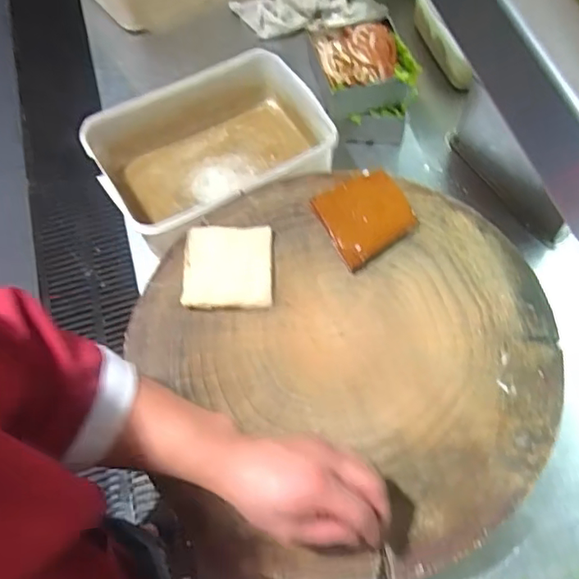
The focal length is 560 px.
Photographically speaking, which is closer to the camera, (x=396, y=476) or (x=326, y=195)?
(x=396, y=476)

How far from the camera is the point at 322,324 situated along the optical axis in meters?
0.63

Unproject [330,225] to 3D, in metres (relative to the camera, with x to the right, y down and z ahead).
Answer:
(0.049, -0.075, 0.661)

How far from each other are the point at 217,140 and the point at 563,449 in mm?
633

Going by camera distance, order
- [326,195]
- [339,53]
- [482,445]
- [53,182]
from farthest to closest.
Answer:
[53,182], [339,53], [326,195], [482,445]

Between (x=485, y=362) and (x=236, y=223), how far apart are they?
32.7cm

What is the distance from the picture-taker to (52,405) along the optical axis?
1.330 ft

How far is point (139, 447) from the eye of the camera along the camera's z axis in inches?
17.46

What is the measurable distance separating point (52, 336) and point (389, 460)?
0.33 metres

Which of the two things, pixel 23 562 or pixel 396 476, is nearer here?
pixel 23 562

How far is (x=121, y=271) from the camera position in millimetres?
1679

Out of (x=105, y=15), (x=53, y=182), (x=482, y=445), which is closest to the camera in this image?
(x=482, y=445)

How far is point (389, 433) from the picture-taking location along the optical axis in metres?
0.56

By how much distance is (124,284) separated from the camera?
5.511ft

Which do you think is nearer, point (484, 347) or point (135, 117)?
point (484, 347)

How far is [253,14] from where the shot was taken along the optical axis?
96.7 centimetres

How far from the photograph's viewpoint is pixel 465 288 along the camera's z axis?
0.63 m

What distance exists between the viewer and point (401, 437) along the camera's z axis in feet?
1.81

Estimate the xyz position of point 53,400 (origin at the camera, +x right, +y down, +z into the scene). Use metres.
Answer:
(-0.164, 0.078, 0.407)

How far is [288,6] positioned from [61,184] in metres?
1.03

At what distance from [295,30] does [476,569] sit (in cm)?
82.9

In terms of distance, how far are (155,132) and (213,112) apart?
8.9cm

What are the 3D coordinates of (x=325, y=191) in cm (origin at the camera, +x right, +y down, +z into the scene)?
(4.5, -11.7, 67.7)
